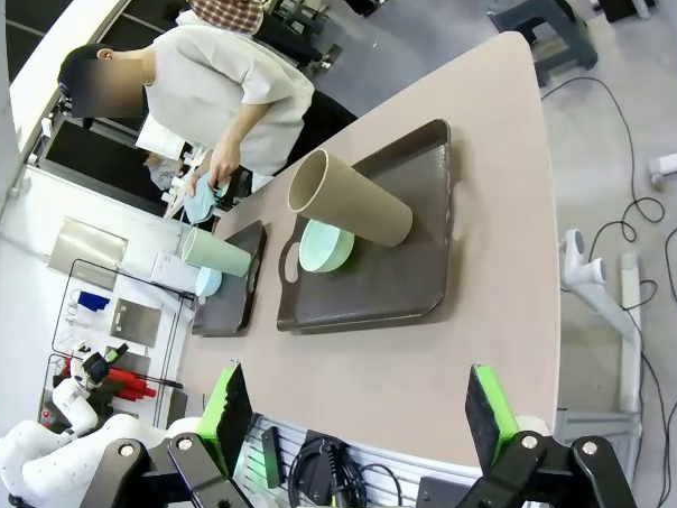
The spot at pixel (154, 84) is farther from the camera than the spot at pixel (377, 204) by 49 cm.
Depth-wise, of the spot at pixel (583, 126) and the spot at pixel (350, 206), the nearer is the spot at pixel (350, 206).
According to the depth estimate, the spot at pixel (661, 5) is 99 cm from the camera.
